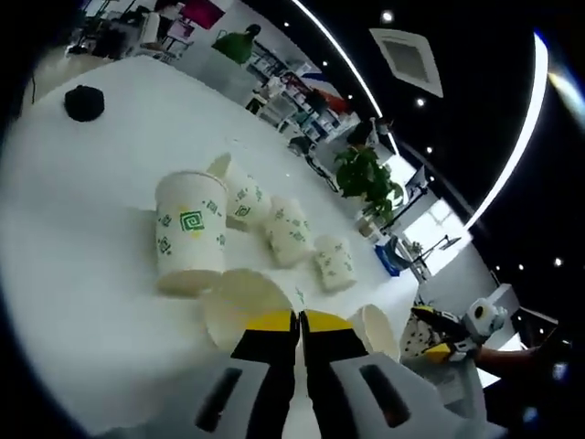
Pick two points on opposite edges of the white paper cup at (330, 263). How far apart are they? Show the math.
True size ≈ 5.3 cm
Edges: (319, 266), (351, 258)
Size in pixels = √((351 - 319)² + (266 - 258)²) = 33 px
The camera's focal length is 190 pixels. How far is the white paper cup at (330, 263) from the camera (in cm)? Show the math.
Depth = focal length × true size / size in pixels = 190 × 5.3 / 33 = 30.5 cm
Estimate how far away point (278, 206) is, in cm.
25.3
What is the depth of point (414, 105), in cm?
299.5
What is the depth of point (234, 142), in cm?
45.2
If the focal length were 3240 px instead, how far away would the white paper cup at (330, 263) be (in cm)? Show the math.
Depth = focal length × true size / size in pixels = 3240 × 5.3 / 33 = 520.4 cm
